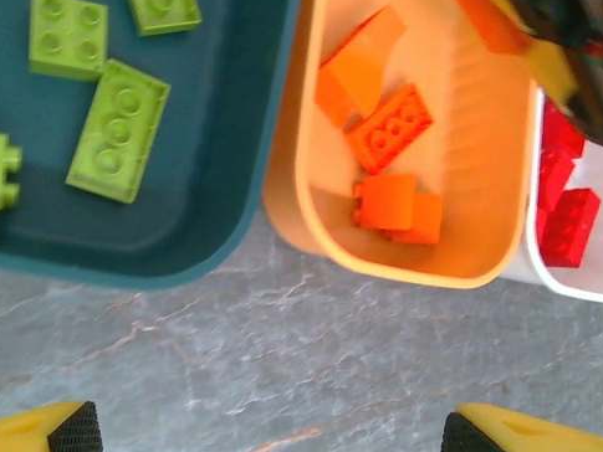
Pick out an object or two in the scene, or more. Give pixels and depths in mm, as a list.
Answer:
- teal tub (60,262): 178 mm

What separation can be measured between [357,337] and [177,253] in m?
0.147

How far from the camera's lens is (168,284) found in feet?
0.628

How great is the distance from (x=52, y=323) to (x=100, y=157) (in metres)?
0.084

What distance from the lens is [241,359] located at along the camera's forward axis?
278mm

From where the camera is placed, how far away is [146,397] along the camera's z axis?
24.9 cm

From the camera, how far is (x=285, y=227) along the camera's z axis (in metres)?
0.268

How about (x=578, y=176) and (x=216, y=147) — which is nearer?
(x=216, y=147)

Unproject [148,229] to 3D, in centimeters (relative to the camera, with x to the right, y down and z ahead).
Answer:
(-8.0, 0.2, 24.9)

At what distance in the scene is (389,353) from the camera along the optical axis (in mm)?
335

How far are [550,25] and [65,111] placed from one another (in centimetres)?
21.2

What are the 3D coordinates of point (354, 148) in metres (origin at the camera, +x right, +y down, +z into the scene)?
(0.033, -0.049, 0.313)

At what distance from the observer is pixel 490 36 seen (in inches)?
10.24

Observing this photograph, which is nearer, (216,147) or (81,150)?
(81,150)

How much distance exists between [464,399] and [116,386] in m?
0.258

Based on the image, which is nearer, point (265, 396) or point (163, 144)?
point (163, 144)

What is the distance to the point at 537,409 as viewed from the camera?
416 millimetres

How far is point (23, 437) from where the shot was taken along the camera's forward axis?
0.069 m
